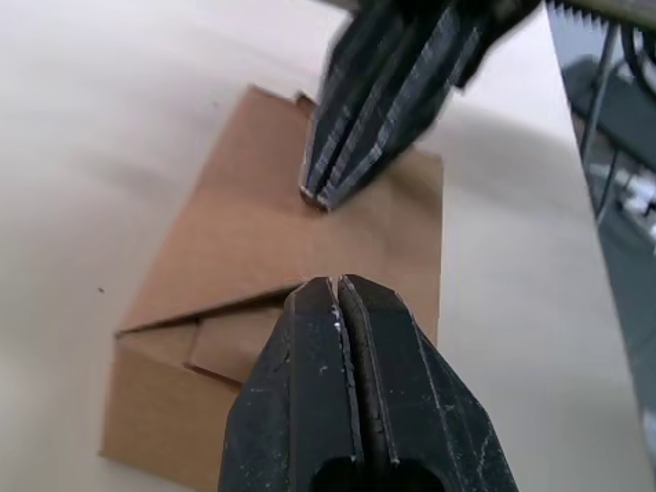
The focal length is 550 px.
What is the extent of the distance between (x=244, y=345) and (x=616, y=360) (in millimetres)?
205

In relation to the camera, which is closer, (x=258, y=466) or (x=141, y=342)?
(x=258, y=466)

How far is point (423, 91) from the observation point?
13.3 centimetres

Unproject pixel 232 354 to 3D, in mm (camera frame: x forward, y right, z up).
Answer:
(96, -17, -19)

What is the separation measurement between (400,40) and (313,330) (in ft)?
0.291

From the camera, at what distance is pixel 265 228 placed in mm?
115

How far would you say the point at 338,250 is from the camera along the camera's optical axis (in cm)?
11.9

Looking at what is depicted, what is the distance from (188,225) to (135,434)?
4.7cm

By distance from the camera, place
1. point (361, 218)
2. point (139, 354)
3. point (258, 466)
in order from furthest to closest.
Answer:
point (361, 218)
point (139, 354)
point (258, 466)

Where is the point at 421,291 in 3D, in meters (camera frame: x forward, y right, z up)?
(0.128, 0.021, -0.010)

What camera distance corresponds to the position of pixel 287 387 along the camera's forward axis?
0.065m

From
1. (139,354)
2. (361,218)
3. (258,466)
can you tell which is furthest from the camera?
(361,218)

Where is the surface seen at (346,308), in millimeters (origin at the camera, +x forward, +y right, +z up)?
(80, 3, -9)

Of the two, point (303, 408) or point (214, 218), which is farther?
point (214, 218)

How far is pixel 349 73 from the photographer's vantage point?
5.12 inches

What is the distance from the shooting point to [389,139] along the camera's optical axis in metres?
0.126

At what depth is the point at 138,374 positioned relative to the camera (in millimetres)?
99

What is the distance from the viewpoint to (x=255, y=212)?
4.66 inches

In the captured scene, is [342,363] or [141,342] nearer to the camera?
[342,363]

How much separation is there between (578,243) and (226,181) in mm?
224

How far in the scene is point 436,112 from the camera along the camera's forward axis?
135mm

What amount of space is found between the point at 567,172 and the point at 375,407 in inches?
12.17
